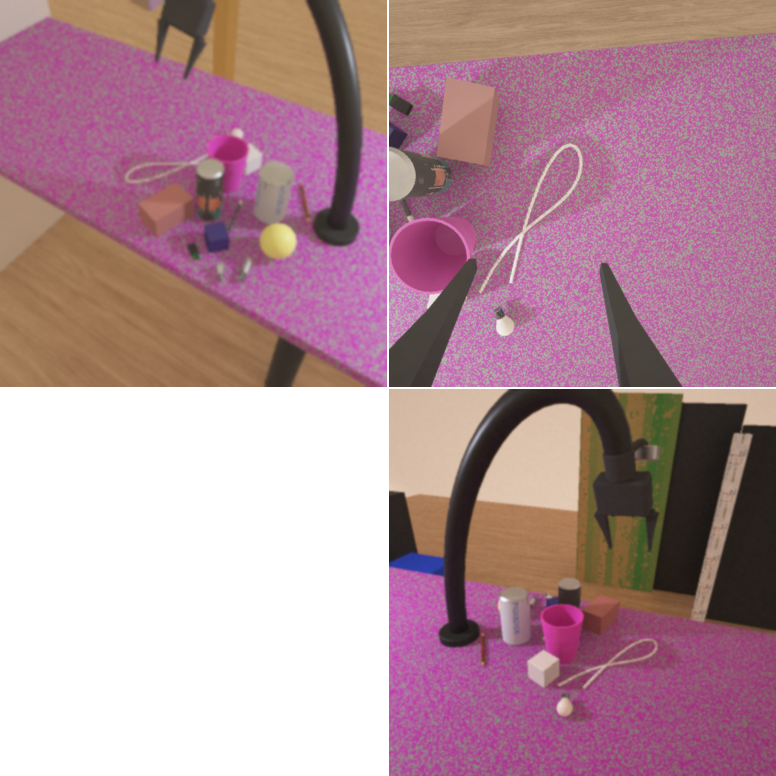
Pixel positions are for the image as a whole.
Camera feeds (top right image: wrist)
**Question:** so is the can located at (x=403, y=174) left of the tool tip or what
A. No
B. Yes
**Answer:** B.

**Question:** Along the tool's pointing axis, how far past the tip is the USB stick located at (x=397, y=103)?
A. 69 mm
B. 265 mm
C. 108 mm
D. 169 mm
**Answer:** B.

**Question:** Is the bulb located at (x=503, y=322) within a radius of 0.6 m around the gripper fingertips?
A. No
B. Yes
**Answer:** B.

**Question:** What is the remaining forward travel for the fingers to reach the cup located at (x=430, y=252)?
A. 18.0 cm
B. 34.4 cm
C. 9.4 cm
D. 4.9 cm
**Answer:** A.

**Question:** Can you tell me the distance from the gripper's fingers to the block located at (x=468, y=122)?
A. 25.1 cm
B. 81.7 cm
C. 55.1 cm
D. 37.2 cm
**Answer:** A.

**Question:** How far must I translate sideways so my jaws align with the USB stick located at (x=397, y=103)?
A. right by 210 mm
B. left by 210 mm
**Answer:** B.

